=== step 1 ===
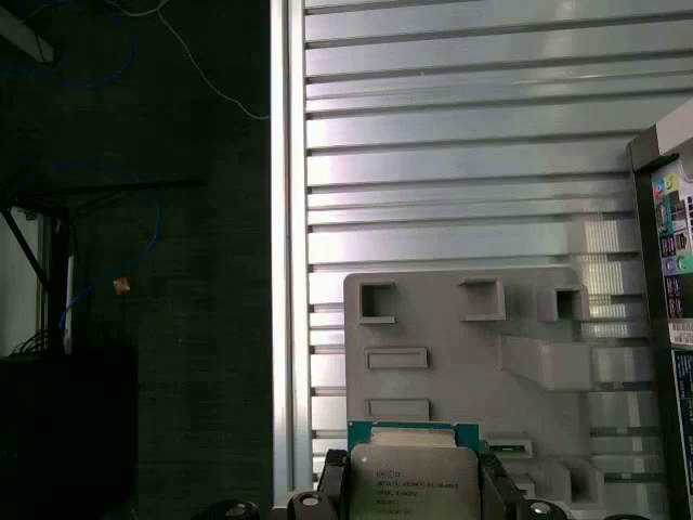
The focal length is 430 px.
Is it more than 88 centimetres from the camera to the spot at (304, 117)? Nope.
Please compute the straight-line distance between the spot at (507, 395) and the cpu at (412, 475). 29.5 centimetres.
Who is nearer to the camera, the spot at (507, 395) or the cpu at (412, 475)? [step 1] The cpu at (412, 475).
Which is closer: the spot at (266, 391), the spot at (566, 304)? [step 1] The spot at (566, 304).
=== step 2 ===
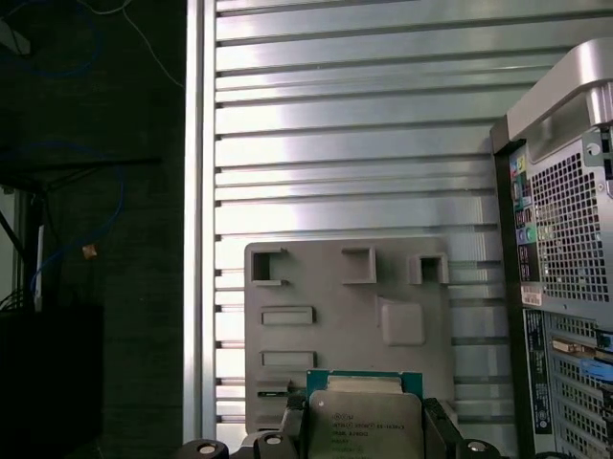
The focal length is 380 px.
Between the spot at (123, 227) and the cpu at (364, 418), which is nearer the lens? The cpu at (364, 418).
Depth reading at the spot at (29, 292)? 106.7 centimetres.
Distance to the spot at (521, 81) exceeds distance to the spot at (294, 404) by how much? 29.9 centimetres.
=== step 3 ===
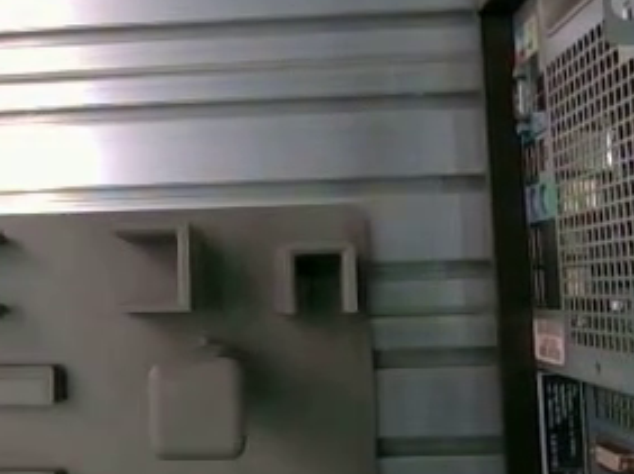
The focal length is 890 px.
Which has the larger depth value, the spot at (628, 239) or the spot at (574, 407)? The spot at (574, 407).
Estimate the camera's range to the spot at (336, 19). 42.5 centimetres.
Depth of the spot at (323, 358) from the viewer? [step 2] 39.8 centimetres.
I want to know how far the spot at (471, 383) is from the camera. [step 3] 41.7 centimetres.
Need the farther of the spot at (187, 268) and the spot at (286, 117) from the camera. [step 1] The spot at (187, 268).
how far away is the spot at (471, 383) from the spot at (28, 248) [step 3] 21.2 centimetres.
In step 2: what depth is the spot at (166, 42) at 137.8 centimetres.
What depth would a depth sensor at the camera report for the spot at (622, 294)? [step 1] 39.3 centimetres.
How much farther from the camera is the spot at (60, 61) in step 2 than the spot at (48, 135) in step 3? 99.6 centimetres.
